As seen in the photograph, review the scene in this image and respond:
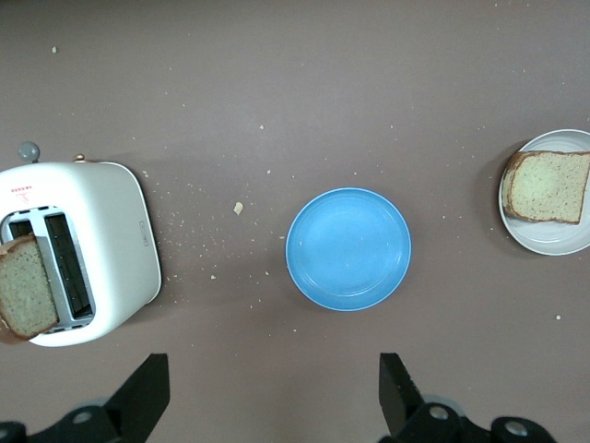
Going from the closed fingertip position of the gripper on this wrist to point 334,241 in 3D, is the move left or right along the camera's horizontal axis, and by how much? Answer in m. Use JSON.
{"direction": "right", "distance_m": 0.069}

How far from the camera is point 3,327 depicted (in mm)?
356

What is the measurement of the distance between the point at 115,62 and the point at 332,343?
1.854 ft

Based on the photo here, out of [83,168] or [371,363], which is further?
[371,363]

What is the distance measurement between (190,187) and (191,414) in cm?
39.5

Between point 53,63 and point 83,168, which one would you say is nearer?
point 83,168

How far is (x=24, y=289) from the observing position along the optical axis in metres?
0.39

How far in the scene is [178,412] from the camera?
0.62 metres

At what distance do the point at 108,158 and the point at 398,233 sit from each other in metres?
0.47

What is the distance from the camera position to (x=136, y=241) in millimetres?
507

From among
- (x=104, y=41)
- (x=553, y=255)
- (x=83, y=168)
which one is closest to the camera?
(x=83, y=168)

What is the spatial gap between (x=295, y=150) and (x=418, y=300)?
32.2 cm

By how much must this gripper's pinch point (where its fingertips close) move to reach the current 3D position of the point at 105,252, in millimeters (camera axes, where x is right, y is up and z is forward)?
(-221, 30, 262)

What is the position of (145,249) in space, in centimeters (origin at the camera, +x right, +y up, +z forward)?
(-22.7, -3.6, 53.0)

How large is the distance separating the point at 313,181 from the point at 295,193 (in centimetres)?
3.5

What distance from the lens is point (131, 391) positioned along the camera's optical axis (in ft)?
0.39

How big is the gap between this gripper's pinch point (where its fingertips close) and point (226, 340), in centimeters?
47.1

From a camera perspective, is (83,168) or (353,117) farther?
(353,117)

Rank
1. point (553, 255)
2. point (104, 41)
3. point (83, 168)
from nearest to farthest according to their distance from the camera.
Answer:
point (83, 168)
point (104, 41)
point (553, 255)

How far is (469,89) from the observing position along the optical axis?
1.825ft

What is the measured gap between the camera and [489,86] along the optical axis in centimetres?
55.6

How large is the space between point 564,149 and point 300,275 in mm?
469

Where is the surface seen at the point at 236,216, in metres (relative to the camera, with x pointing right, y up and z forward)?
(-0.099, 0.014, 0.575)

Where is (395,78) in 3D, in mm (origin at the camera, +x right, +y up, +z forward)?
(152, 227, 551)

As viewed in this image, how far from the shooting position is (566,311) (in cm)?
60.9

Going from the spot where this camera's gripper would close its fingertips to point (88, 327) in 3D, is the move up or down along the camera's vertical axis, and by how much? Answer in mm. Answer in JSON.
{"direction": "down", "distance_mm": 60}

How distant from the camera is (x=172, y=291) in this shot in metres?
0.59
